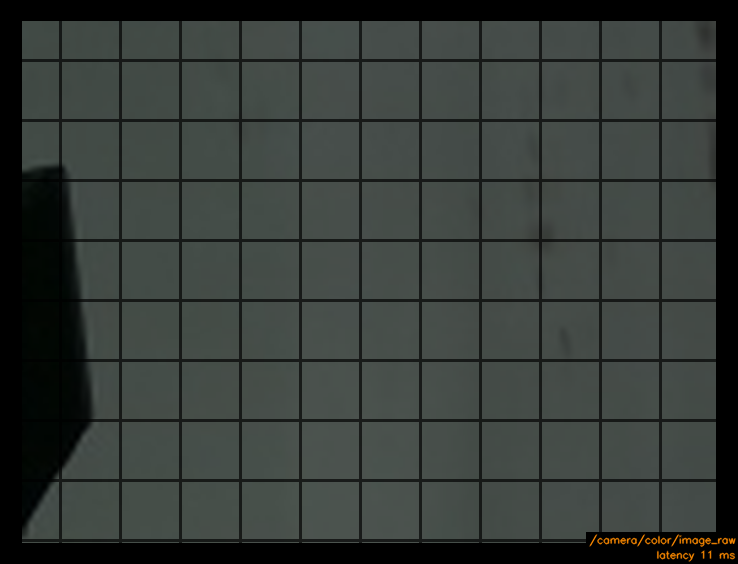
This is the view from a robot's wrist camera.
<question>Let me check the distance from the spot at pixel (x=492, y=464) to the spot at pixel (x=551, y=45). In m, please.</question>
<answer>approx 0.092 meters</answer>
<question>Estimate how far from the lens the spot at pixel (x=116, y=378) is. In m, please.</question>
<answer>0.252 meters, roughly.</answer>
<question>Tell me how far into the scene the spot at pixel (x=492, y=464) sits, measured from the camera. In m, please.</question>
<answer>I'd estimate 0.250 meters.</answer>
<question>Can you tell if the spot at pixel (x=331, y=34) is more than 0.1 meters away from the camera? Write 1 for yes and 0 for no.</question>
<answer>1</answer>
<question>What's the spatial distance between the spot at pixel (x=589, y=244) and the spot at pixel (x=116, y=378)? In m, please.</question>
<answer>They're about 0.104 meters apart.</answer>
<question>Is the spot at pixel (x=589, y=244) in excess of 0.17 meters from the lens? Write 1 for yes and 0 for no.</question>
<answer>1</answer>
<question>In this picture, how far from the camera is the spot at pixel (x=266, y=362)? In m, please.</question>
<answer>Approximately 0.252 meters.</answer>
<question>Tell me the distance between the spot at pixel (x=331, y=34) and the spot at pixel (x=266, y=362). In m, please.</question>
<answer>About 0.072 meters, straight-line.</answer>
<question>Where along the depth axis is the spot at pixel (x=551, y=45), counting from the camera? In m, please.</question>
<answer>It's 0.254 meters away.</answer>
